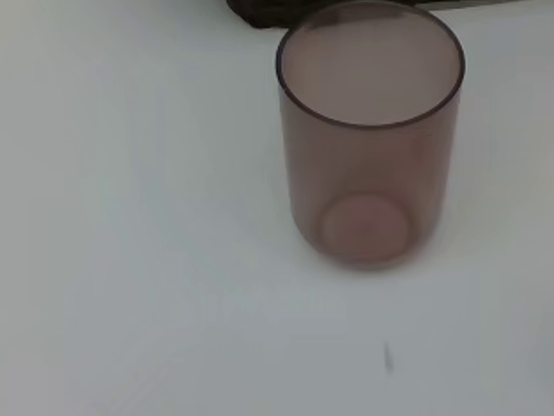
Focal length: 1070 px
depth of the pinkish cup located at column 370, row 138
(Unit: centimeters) 37.7 centimeters
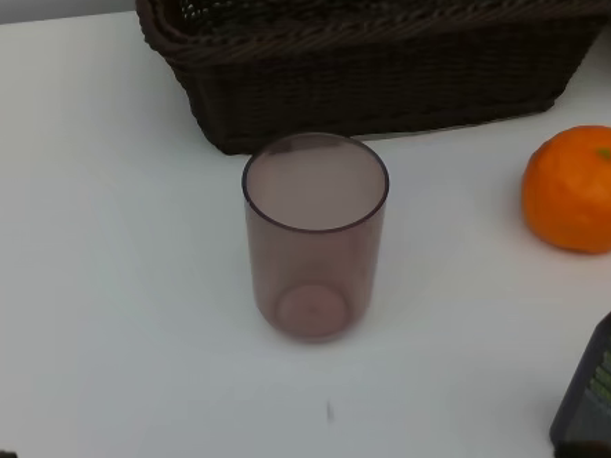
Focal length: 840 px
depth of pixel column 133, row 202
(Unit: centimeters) 52.7 centimeters
